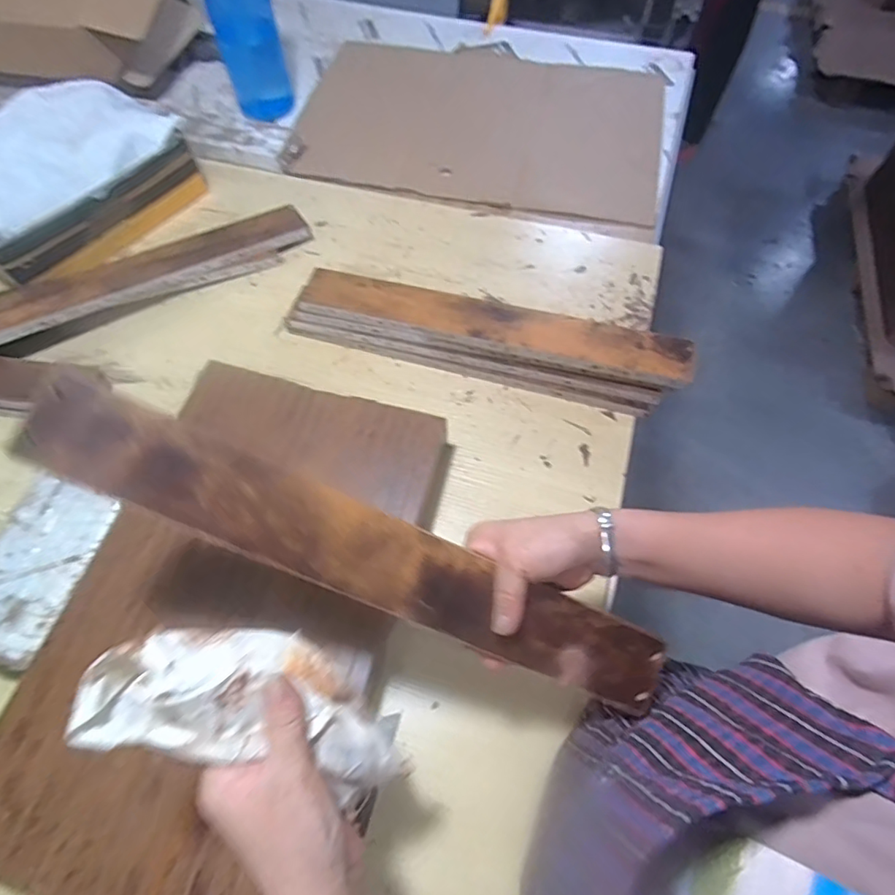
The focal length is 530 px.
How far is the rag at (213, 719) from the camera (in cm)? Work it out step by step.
Edges: (77, 687), (406, 765)
Real size ≈ 20.6 cm
Size in the image = √((406 - 77)² + (765 - 687)²) = 338 px
Distance from the camera = focal length × real size / size in the image = 530 × 20.6 / 338 = 32.3 cm
